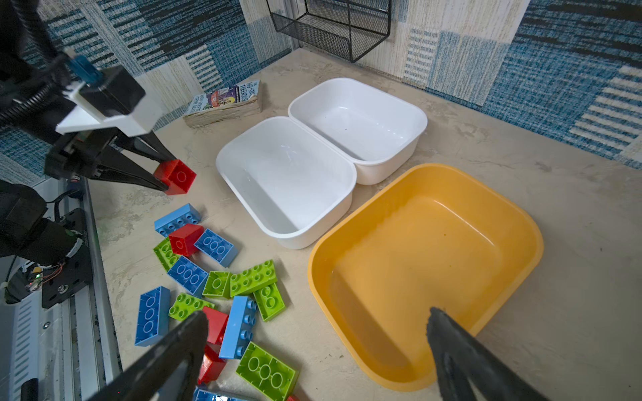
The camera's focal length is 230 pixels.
Which direction should the blue brick seen at (152, 326) be nudged, left or right, to bring it sideways toward the green brick seen at (261, 369) in the picture?
=> Right.
If a text caption were centered exactly between the green brick seen at (261, 369) and the blue brick seen at (152, 326), on which side of the caption would the blue brick seen at (152, 326) be: right or left?
=> Left.
